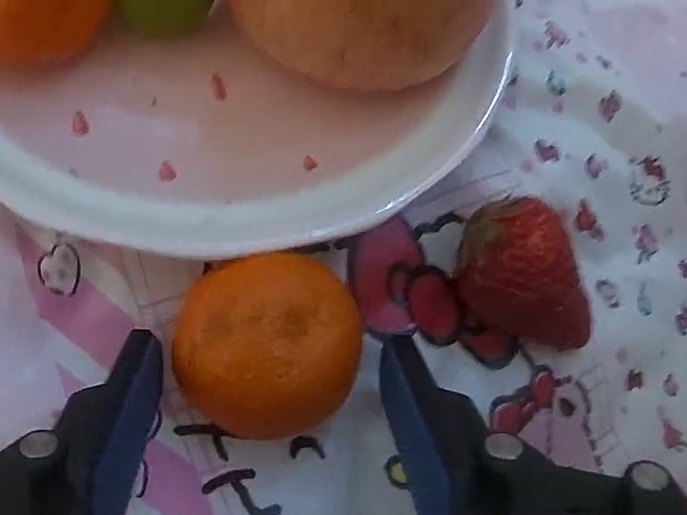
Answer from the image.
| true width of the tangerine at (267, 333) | 4.1 cm. |
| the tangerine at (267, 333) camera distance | 10.2 cm. |
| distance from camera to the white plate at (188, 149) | 14.2 cm. |
